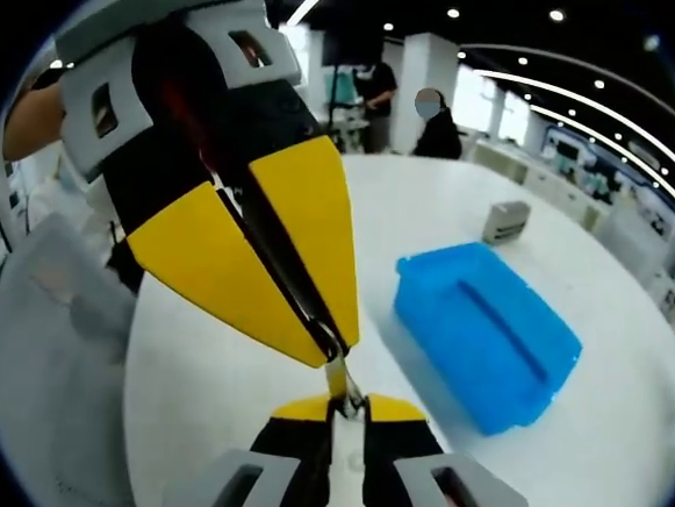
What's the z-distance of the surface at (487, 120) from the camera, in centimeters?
From the lens, the surface at (487, 120) is about 378.5 cm away.
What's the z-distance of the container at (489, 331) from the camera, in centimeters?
From the lens, the container at (489, 331) is about 20.8 cm away.
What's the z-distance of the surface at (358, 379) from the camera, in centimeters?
From the lens, the surface at (358, 379) is about 17.1 cm away.
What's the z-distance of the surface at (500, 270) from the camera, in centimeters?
From the lens, the surface at (500, 270) is about 21.9 cm away.
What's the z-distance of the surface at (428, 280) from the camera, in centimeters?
From the lens, the surface at (428, 280) is about 23.8 cm away.
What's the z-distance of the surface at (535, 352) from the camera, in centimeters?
From the lens, the surface at (535, 352) is about 17.2 cm away.
